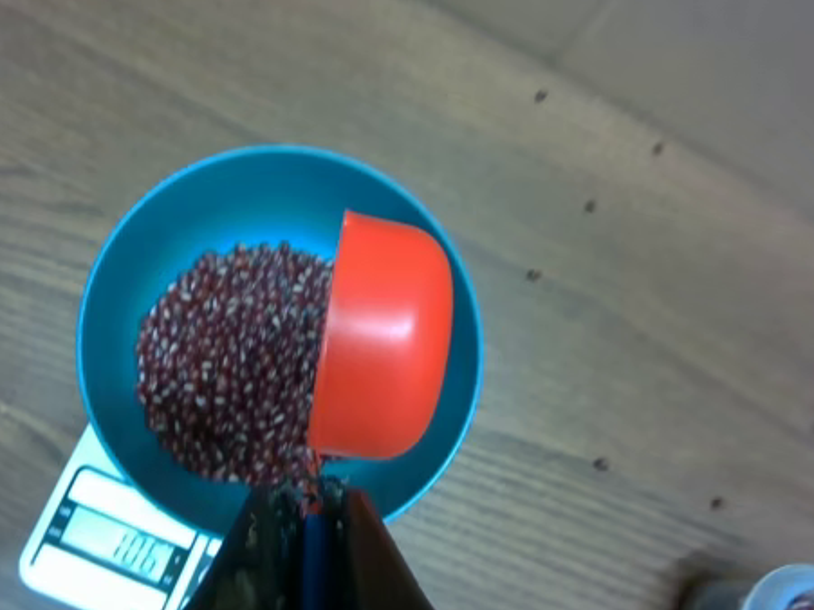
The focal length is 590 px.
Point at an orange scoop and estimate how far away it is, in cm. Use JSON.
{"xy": [390, 298], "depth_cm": 12.9}
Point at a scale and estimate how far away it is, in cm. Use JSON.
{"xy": [118, 560], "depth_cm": 28.5}
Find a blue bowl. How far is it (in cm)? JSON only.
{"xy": [273, 194], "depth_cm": 28.6}
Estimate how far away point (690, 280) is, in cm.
40.8
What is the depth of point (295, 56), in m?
0.390
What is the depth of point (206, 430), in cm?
27.0
